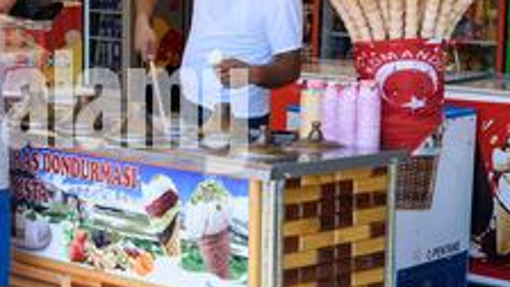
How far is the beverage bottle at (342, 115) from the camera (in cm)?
461.7
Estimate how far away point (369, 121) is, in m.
4.590
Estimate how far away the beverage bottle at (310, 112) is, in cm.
468.0
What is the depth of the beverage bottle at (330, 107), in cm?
466.0
